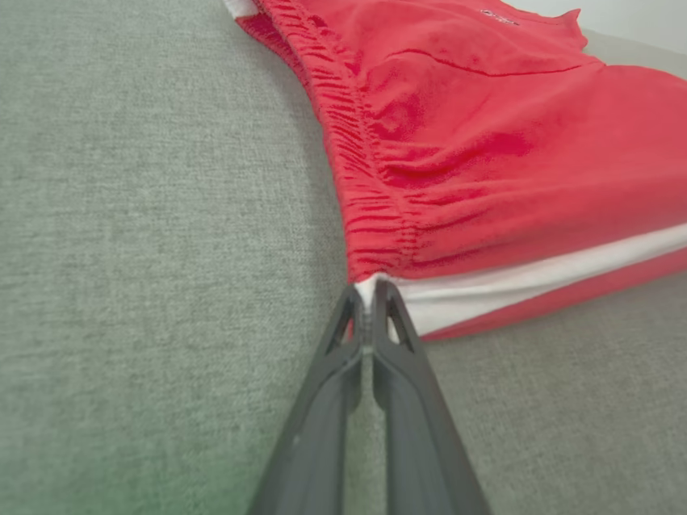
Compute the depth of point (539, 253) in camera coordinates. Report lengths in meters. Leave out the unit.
0.138
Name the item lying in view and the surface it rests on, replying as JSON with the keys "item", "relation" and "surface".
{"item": "red garment", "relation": "on", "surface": "grey fabric surface"}
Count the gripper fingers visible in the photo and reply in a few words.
Two gripper fingers.
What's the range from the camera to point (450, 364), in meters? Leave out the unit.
0.123
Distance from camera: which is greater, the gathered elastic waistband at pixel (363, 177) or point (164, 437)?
gathered elastic waistband at pixel (363, 177)
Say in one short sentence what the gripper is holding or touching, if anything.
The gripper's tips are at the corner of a red and white garment.
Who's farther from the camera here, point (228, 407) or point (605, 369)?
point (605, 369)
